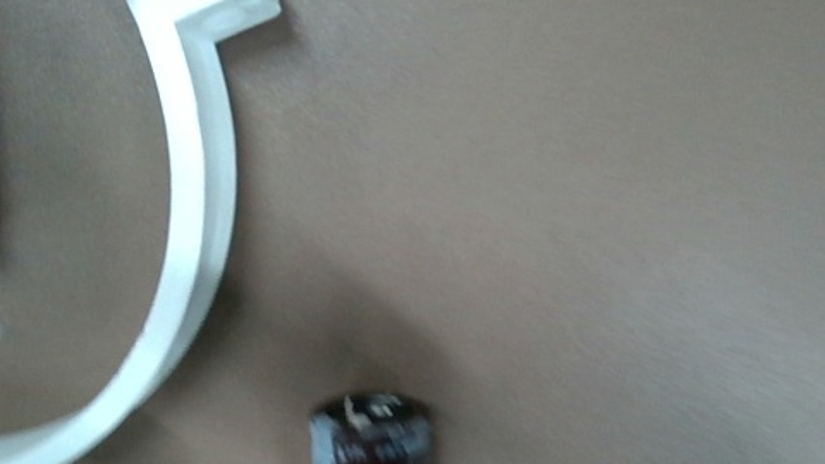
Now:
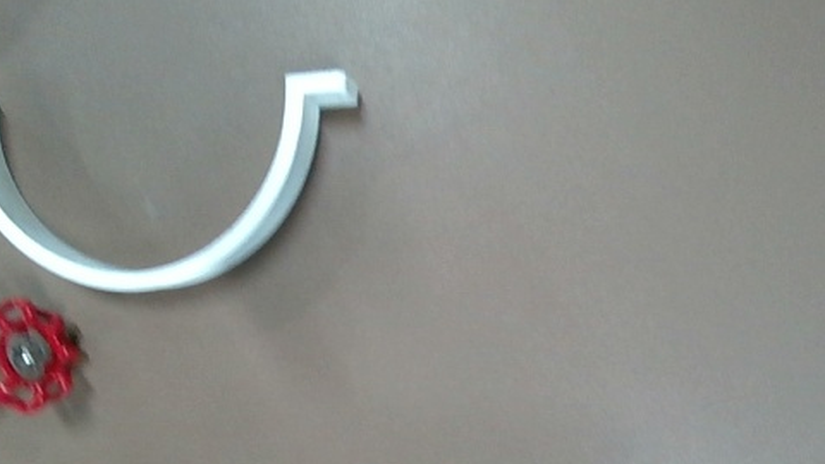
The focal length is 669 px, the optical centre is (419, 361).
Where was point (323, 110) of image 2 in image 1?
[223, 43]
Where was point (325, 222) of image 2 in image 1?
[300, 247]
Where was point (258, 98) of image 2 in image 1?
[94, 65]
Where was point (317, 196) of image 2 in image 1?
[269, 208]
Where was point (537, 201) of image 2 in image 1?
[660, 85]
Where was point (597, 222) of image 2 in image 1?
[776, 86]
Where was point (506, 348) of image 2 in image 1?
[670, 350]
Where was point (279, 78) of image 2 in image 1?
[119, 10]
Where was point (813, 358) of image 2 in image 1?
out of view
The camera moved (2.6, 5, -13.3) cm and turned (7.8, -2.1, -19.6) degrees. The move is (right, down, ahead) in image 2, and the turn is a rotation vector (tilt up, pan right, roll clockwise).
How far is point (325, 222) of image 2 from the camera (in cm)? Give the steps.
In image 1: (300, 247)
Lens distortion: small
Corrected for the turn = (300, 247) rotated by (-7.8, 2.1, 19.6) degrees = (355, 309)
Disparity in y = 309 - 222 = 87 px
Pixels from centre = 309 - 361 = -52 px
Depth = (focal length × move down - pixels from centre × move ahead) / disparity = (669 × 5 - (-52) × (-13.3)) / 87 = (3345 - 691.6) / 87 = 2653.4 / 87 = 30.5 cm
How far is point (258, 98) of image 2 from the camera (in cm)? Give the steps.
In image 1: (94, 65)
Lens distortion: small
Corrected for the turn = (94, 65) rotated by (-7.8, 2.1, 19.6) degrees = (235, 90)
Disparity in x = 235 - 258 = -23 px
Pixels from centre = 235 - 419 = -184 px
Depth = (focal length × move right - pixels from centre × move ahead) / disparity = (669 × 2.6 - (-184) × (-13.3)) / (-23) = (1739.4 - 2447.2) / (-23) = -707.8 / (-23) = 30.8 cm
